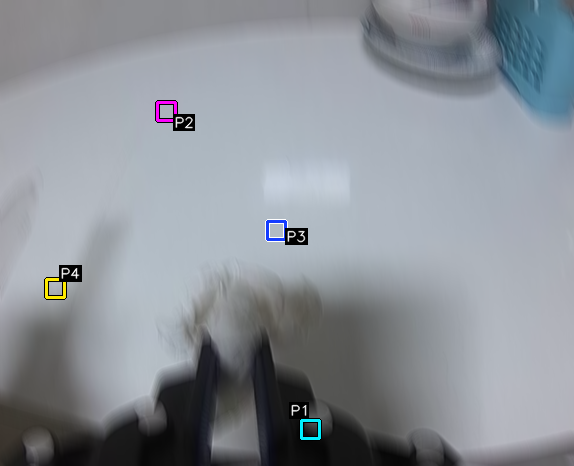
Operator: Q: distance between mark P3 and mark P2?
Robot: 22.0 cm.
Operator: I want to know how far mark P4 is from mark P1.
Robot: 27.9 cm.
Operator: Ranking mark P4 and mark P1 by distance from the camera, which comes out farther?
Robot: Mark P4.
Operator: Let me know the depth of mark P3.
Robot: 27.8 cm.
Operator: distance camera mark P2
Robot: 38.9 cm.
